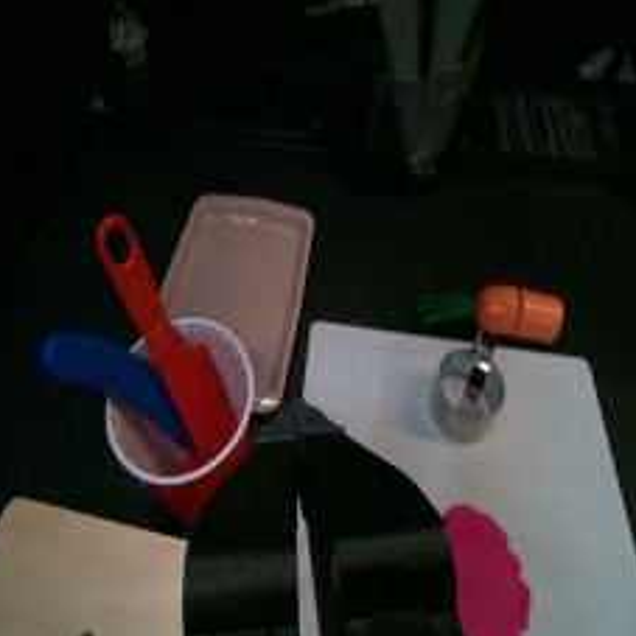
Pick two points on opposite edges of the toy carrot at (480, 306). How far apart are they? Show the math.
Actual size ≈ 12.1 cm
Edge pixels: (425, 297), (560, 319)
Size in pixels = √((560 − 425)² + (319 − 297)²) = 137 px
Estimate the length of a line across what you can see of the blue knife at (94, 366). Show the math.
Actual size ≈ 9.0 cm
Edge pixels: (46, 341), (173, 407)
Size in pixels = √((173 − 46)² + (407 − 341)²) = 143 px
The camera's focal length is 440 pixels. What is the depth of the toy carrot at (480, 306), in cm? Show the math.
Depth = focal length × actual size / size in pixels = 440 × 12.1 / 137 = 38.9 cm
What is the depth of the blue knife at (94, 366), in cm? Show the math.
Depth = focal length × actual size / size in pixels = 440 × 9.0 / 143 = 27.7 cm
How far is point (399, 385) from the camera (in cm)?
39.9
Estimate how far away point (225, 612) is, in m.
0.070
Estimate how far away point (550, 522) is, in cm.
34.3
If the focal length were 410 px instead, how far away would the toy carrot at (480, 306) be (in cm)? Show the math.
Depth = focal length × actual size / size in pixels = 410 × 12.1 / 137 = 36.2 cm
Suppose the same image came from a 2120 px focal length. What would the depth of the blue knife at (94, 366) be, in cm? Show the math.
Depth = focal length × actual size / size in pixels = 2120 × 9.0 / 143 = 133.4 cm
